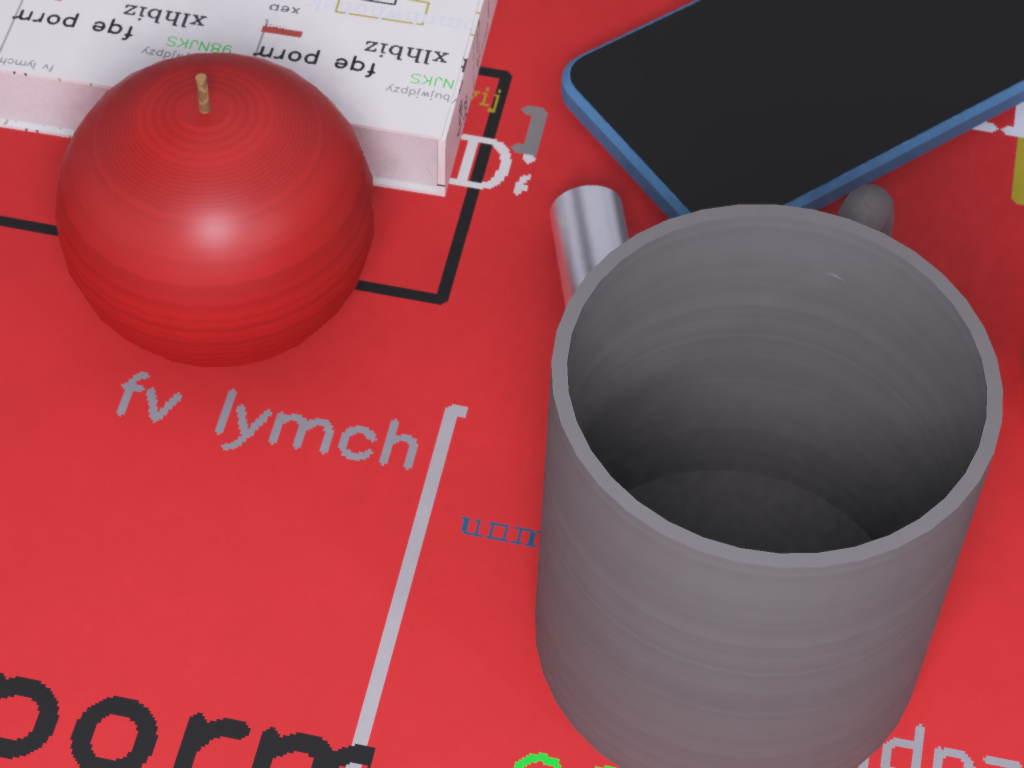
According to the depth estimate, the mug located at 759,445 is 53.4 centimeters from the camera.
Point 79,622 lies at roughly 51.9 centimeters from the camera.
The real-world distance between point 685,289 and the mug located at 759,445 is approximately 6.3 centimeters.
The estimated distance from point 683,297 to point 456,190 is 12.6 centimeters.
